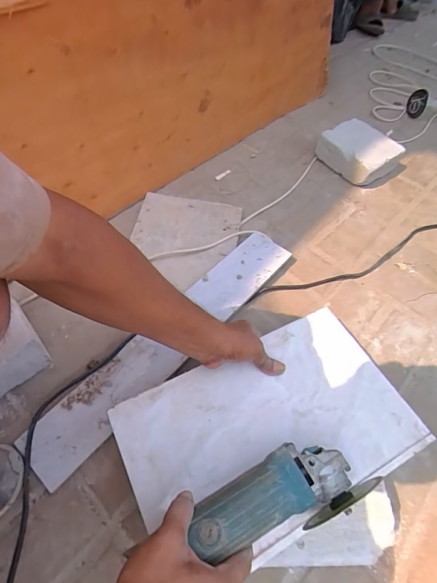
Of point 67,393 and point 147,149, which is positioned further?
point 147,149

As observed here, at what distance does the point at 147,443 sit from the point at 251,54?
0.934 m

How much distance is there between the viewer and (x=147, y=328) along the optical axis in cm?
40.1

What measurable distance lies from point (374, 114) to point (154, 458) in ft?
4.124

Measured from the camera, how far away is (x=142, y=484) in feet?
1.421

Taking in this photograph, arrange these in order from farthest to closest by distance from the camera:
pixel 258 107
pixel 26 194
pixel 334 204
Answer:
pixel 258 107 → pixel 334 204 → pixel 26 194

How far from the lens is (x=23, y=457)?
1.649 feet

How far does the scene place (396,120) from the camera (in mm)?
1166

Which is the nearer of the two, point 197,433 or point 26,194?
point 26,194

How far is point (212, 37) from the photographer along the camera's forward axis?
0.793m

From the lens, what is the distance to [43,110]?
0.594 metres

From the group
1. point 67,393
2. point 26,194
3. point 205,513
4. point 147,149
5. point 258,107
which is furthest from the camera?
point 258,107

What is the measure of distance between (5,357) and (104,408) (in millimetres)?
170

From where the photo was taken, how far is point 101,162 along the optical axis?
0.709 metres

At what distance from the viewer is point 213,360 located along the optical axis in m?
0.478

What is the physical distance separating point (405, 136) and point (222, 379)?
1.053 metres

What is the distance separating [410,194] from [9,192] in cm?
97.9

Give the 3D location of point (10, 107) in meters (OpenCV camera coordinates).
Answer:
(-0.344, -0.304, 0.559)

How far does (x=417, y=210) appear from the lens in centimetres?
88.7

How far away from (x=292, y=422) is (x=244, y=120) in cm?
84.8

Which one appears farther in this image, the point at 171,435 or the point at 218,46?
the point at 218,46

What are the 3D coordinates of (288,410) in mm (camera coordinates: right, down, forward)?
(102, 173, 494)

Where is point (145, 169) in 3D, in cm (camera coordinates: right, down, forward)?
(-17.7, -29.5, 81.5)
